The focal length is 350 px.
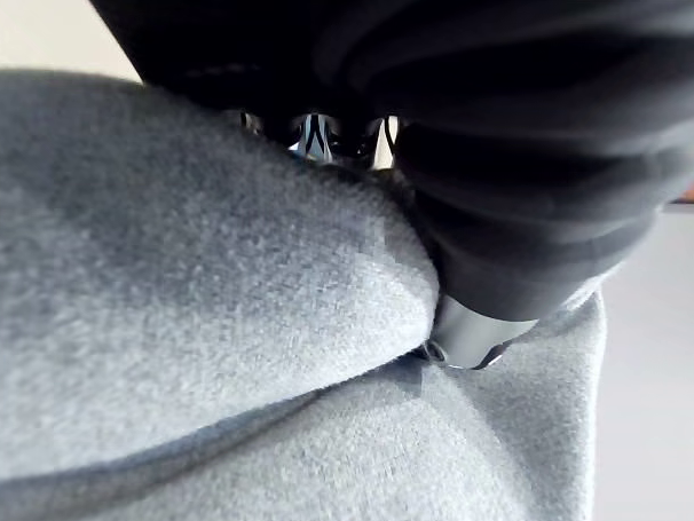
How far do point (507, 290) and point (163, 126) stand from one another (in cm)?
7.2

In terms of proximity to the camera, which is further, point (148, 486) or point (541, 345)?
point (541, 345)

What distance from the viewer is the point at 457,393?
0.306ft

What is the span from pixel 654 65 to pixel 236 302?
0.225ft

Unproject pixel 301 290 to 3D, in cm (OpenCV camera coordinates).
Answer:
(-0.9, 0.6, 6.6)

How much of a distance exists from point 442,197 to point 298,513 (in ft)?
0.213

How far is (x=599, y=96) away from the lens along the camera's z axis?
0.149ft

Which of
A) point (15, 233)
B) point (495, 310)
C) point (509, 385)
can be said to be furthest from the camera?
point (509, 385)

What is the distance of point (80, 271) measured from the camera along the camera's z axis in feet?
0.171

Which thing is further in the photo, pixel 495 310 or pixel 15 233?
pixel 495 310

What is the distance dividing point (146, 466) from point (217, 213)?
47 millimetres

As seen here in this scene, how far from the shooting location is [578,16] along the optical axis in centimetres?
4.2

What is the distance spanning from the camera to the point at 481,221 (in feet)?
0.213

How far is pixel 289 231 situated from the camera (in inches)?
2.68

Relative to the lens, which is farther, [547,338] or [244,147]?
[547,338]

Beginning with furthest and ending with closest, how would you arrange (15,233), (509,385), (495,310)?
(509,385) → (495,310) → (15,233)

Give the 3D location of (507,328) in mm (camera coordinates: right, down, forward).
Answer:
(36, 15, 76)

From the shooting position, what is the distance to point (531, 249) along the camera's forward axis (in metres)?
0.063

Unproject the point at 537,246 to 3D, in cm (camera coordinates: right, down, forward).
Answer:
(3.5, -0.2, 6.2)

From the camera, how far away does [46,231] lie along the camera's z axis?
0.171 feet

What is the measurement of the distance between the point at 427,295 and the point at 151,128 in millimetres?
61

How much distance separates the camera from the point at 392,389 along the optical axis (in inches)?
3.32
